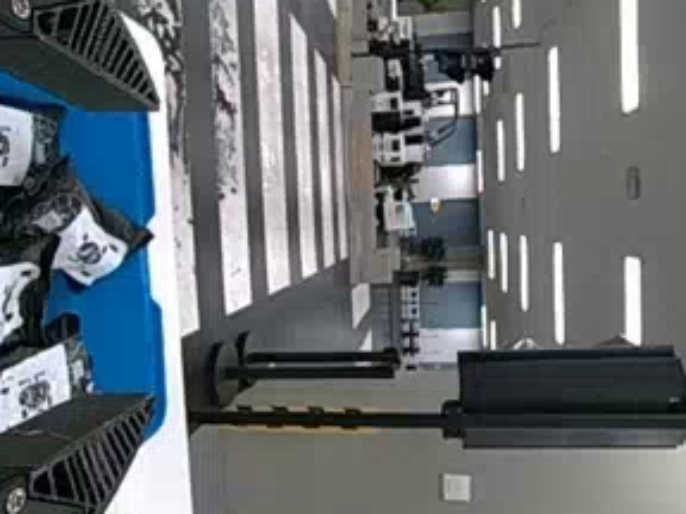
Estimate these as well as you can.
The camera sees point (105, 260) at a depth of 1.5 feet.
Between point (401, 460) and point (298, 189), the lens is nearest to point (401, 460).
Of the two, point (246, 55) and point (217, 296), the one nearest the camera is point (217, 296).
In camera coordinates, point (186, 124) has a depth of 7.8 feet.
